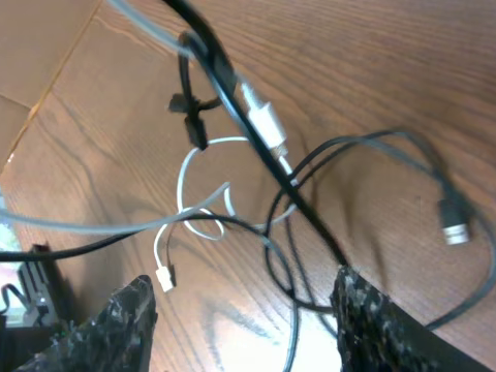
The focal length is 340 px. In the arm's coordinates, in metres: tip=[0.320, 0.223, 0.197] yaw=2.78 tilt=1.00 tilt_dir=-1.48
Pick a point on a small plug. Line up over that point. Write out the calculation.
Small plug: at (451, 211)
Going straight down, the gripper lands at: (389, 326)
Offset right in the picture ≈ 0.058 m
Offset up in the picture ≈ 0.078 m
Picture right, in the arm's axes = (cos(yaw), sin(yaw)) = (cos(2.78), sin(2.78)) = (-0.935, 0.354)
Picture up, in the arm's axes = (-sin(yaw), cos(yaw)) = (-0.354, -0.935)
Move = offset right * picture right + offset up * picture up = 0.058 * (-0.935, 0.354) + 0.078 * (-0.354, -0.935) = (-0.082, -0.052) m
New position = tip + move = (0.320, 0.223) + (-0.082, -0.052) = (0.238, 0.171) m
Distance to move = sqrt((-0.082)^2 + (-0.052)^2) = 0.097 m
Lined up before moving (within 0.02 m)? 0.097 >= 0.02, so no
